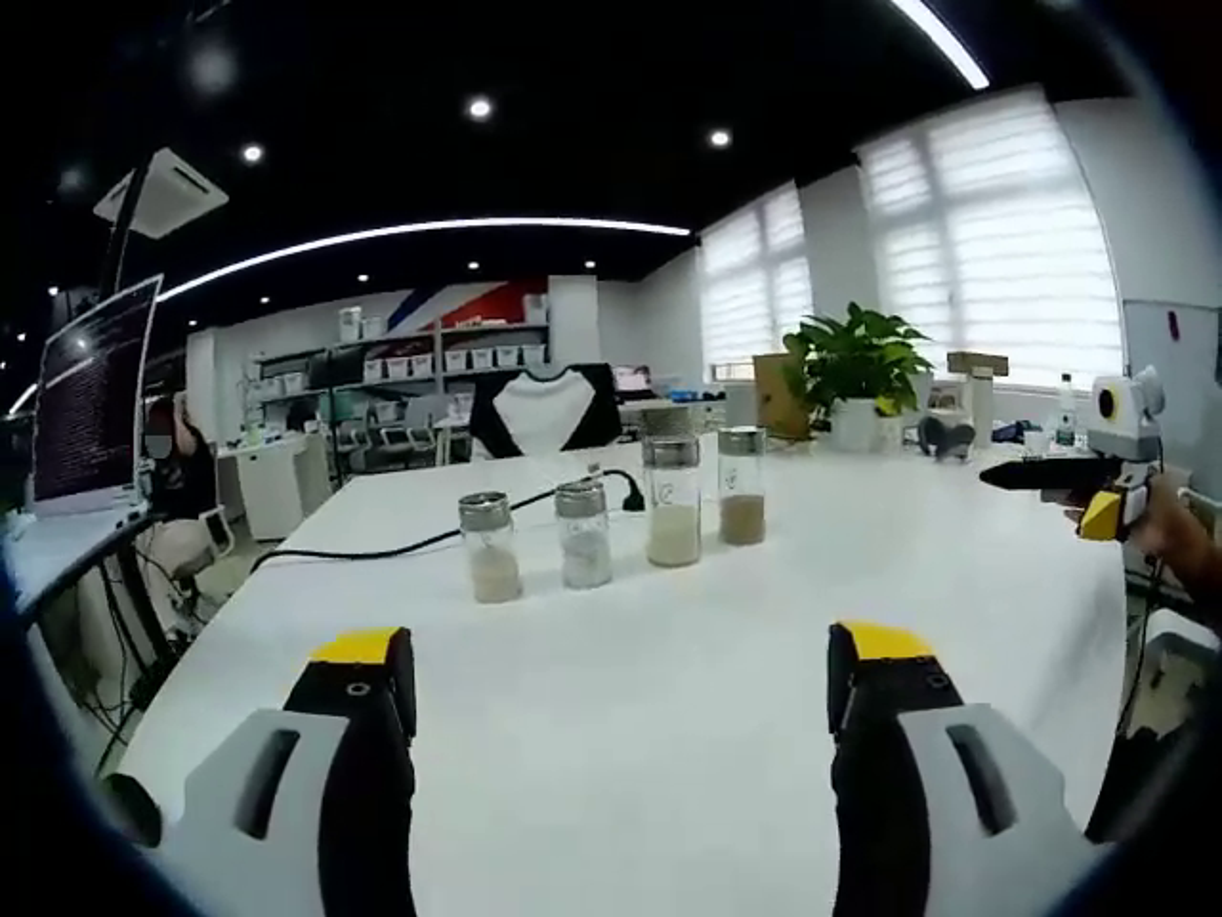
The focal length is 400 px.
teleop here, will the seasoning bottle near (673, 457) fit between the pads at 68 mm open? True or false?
True.

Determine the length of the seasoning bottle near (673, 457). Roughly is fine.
From one end to the other, the seasoning bottle near (673, 457) is roughly 122 mm.

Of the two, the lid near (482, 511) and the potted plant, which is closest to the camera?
Between the lid near (482, 511) and the potted plant, the lens is nearest to the lid.

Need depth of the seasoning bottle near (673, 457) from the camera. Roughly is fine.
The seasoning bottle near (673, 457) lies at roughly 359 mm from the camera.

